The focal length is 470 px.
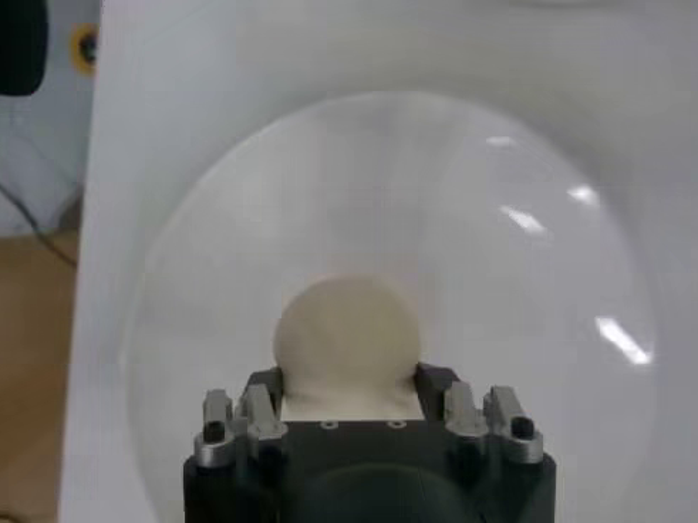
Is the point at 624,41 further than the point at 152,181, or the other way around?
the point at 624,41

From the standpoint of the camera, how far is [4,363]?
0.917 metres

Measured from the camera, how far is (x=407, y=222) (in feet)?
0.937

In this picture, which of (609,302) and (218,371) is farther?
(609,302)

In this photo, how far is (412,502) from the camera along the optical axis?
0.125 metres

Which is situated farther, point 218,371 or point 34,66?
point 34,66

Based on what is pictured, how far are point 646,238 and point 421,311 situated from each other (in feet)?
0.551

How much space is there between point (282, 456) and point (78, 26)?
2.678 feet

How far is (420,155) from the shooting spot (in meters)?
0.278

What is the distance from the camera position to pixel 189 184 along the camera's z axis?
0.884 ft

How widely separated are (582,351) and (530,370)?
36 mm

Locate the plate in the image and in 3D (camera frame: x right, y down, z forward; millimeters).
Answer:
[519, 269], at (107, 5, 299)

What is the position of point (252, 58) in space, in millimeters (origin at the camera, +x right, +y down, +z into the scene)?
(-58, -120, 276)

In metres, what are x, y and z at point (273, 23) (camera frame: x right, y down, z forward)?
(-0.045, -0.142, 0.279)

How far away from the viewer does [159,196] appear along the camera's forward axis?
0.266 metres

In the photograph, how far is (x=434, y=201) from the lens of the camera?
0.287m

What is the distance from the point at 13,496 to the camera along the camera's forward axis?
0.918 meters

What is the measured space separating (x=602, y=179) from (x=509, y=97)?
0.084 metres
